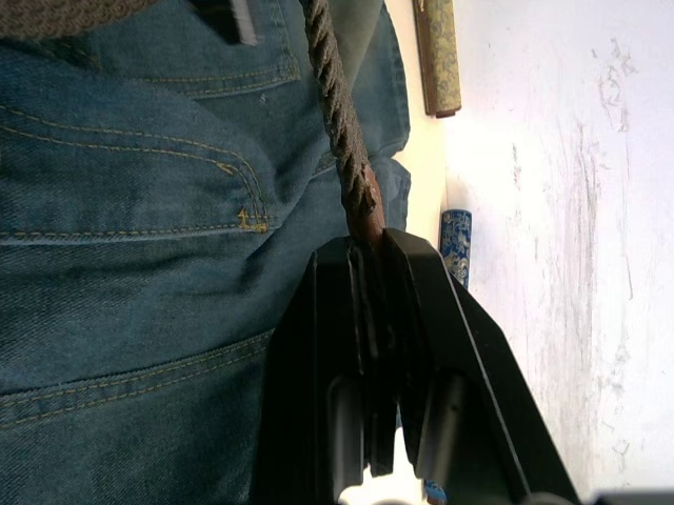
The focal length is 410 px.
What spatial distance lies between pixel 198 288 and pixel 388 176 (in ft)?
0.84

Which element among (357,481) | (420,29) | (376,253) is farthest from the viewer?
(420,29)

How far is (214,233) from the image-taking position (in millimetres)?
204

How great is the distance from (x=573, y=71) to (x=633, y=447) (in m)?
0.57

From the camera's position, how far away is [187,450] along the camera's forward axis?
194 millimetres

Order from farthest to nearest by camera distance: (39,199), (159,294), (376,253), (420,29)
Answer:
(420,29) → (159,294) → (39,199) → (376,253)

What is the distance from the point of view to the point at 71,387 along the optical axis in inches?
6.03

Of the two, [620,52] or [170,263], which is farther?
[620,52]

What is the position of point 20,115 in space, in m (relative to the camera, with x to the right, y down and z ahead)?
(-0.103, -0.043, 0.133)

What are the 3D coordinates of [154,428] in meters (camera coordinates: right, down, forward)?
(-0.081, 0.081, 0.184)

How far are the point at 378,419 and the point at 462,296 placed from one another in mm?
24

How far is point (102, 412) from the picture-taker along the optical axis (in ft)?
0.54

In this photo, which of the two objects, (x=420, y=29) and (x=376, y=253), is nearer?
(x=376, y=253)

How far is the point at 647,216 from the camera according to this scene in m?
0.57

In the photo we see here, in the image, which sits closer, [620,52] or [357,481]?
[357,481]

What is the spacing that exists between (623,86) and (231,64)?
567 millimetres

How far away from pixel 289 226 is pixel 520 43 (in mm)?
536

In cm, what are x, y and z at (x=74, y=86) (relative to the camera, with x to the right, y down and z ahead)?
(-9.5, -5.8, 14.8)

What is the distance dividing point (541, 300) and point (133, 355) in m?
0.63

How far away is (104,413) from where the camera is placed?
16.6 centimetres

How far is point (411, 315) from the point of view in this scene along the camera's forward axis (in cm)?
6.5

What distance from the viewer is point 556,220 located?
62.0 centimetres

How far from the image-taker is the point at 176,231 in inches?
7.23
